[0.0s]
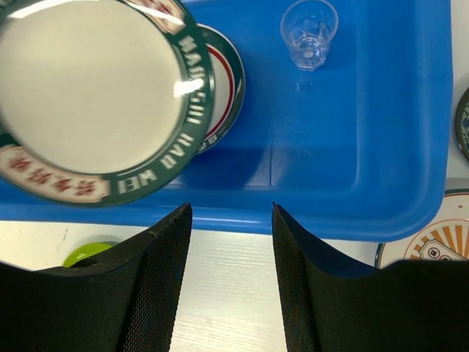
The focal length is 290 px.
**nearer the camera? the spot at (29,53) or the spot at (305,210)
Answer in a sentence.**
From the camera's viewpoint, the closer of the spot at (29,53) and the spot at (305,210) is the spot at (29,53).

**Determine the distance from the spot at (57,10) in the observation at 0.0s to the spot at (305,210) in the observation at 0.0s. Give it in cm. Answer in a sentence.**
The distance of the spot at (57,10) in the observation at 0.0s from the spot at (305,210) in the observation at 0.0s is about 32.5 centimeters.

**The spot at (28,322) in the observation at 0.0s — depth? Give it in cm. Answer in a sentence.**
The spot at (28,322) in the observation at 0.0s sits 4.3 centimeters from the camera.

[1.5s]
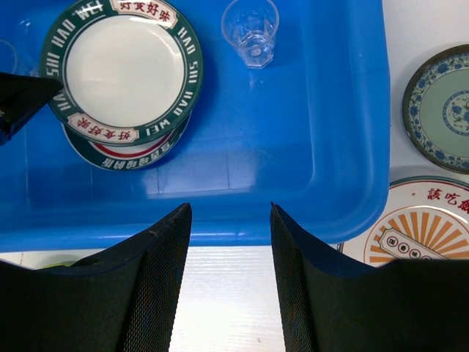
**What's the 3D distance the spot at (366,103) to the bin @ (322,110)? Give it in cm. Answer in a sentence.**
distance from the spot at (366,103) to the bin @ (322,110) is roughly 12.9 centimeters

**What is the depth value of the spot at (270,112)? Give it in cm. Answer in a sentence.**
The depth of the spot at (270,112) is 37.6 centimeters.

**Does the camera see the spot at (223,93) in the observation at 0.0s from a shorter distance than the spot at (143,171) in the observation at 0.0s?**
No

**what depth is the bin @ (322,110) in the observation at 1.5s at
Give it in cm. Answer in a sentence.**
The estimated depth of the bin @ (322,110) in the observation at 1.5s from the camera is 34.9 centimeters.

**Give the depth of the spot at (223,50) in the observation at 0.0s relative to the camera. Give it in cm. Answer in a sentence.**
The spot at (223,50) in the observation at 0.0s appears at a camera distance of 39.4 centimeters.

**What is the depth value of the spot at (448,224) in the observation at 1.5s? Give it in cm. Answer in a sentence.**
The distance between the lens and the spot at (448,224) in the observation at 1.5s is 33.4 centimeters.

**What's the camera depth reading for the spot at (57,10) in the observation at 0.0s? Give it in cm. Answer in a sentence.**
Measured from the camera, the spot at (57,10) in the observation at 0.0s is 23.1 centimeters away.

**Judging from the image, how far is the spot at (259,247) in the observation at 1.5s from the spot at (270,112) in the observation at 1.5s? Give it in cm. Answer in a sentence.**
The segment joining the spot at (259,247) in the observation at 1.5s and the spot at (270,112) in the observation at 1.5s has a length of 17.6 centimeters.

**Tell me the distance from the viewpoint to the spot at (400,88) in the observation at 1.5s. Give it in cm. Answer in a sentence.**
The distance between the lens and the spot at (400,88) in the observation at 1.5s is 35.3 centimeters.

